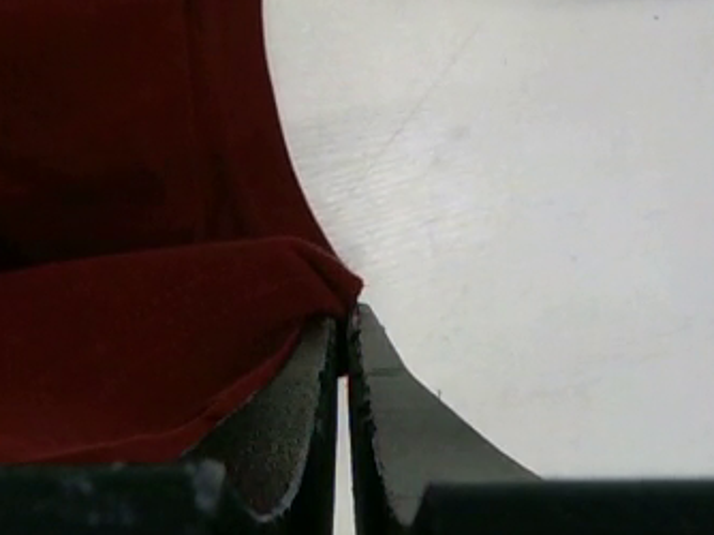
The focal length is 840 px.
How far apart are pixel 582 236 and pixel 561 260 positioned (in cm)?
1.3

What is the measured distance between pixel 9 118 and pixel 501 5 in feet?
0.59

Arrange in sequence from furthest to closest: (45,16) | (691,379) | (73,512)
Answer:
(691,379), (45,16), (73,512)

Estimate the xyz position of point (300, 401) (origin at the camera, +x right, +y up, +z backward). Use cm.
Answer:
(-0.7, -1.6, -10.3)

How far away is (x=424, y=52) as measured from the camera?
30.7cm

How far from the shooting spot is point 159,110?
0.932 ft

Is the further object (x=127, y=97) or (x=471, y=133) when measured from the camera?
(x=471, y=133)

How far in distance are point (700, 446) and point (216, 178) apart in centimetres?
26.9

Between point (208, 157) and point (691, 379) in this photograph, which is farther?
point (691, 379)

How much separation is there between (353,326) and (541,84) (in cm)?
21.5

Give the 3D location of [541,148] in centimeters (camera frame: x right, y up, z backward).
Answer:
(7.4, 4.8, -33.4)

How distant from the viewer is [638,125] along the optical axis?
1.123 feet

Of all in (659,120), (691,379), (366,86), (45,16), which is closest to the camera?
(45,16)

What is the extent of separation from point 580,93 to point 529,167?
0.04 metres

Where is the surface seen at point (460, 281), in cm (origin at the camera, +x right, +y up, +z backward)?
(4.2, -0.5, -34.4)

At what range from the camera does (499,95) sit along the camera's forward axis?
321mm

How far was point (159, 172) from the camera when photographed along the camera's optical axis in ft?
0.96

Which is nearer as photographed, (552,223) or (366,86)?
(366,86)

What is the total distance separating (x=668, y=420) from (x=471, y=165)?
0.546ft

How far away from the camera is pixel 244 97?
0.29 m

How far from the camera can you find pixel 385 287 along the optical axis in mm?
335

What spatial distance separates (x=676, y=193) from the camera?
0.36 meters

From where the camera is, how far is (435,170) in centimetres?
32.4
